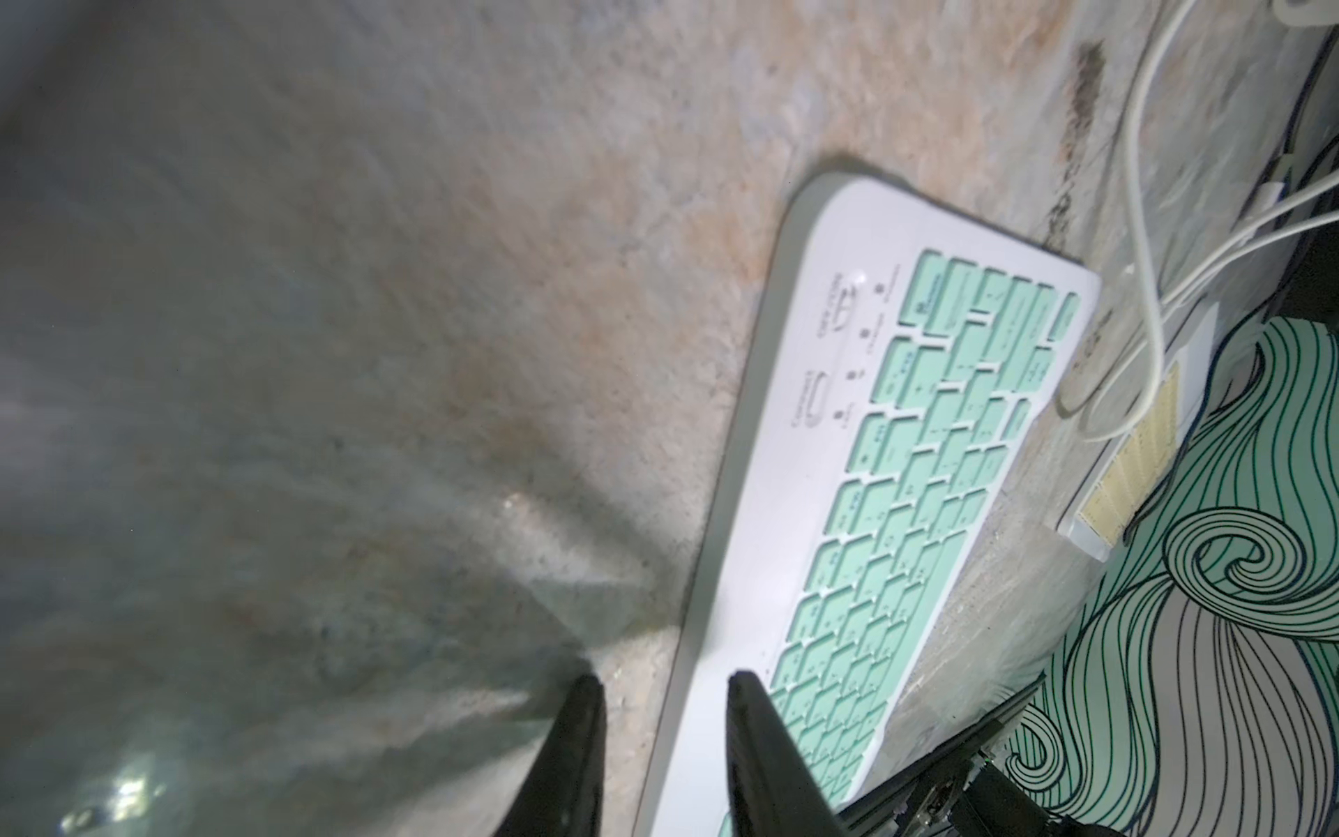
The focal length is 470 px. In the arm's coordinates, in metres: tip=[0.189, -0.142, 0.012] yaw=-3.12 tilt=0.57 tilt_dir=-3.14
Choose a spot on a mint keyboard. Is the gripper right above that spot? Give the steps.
Mint keyboard: pixel (906, 471)
Where the gripper would land: (638, 656)
Offset right in the picture ≈ 0.080 m
Offset up in the picture ≈ 0.019 m
Picture right, in the arm's axes = (cos(yaw), sin(yaw)) = (cos(-3.12), sin(-3.12)) = (-1.000, -0.022)
Picture up, in the arm's axes = (-sin(yaw), cos(yaw)) = (0.022, -1.000)
Move = offset right × picture right + offset up × picture up = 0.080 × (-1.000, -0.022) + 0.019 × (0.022, -1.000) = (-0.080, -0.021) m
Target = tip + move = (0.189, -0.142) + (-0.080, -0.021) = (0.109, -0.163) m
Length of the move = √((-0.080)² + (-0.021)²) = 0.083 m
Lined up (within 0.02 m)? 0.083 ≥ 0.02, so no
